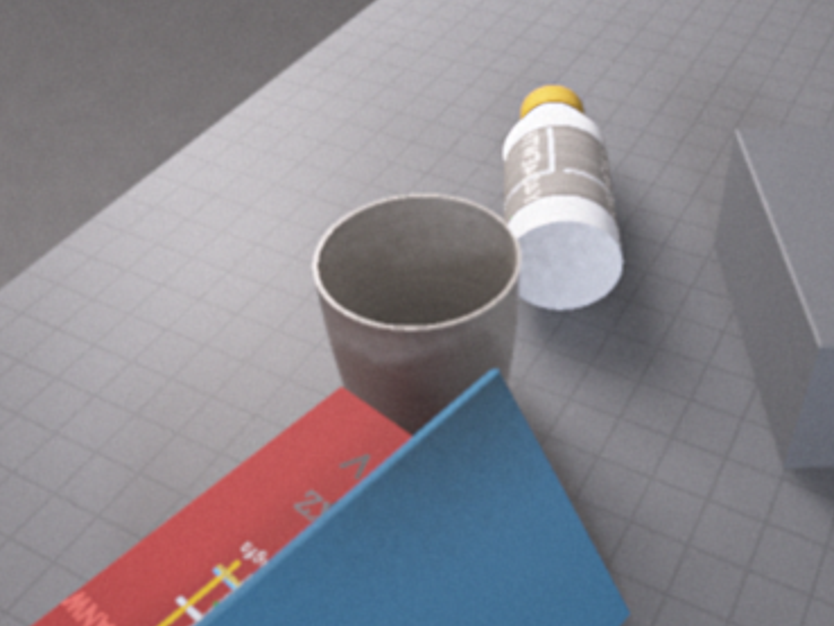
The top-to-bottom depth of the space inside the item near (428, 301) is 6.5 cm.
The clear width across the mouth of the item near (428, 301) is 6.4 cm.
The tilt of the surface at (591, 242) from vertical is 0 deg.
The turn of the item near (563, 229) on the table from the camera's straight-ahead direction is 7 deg.
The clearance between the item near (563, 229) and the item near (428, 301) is 2.7 cm.
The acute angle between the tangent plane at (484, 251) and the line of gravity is 3 deg.
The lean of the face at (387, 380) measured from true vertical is 4 deg.
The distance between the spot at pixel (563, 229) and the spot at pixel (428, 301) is 5.8 cm.
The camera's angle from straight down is 46 deg.
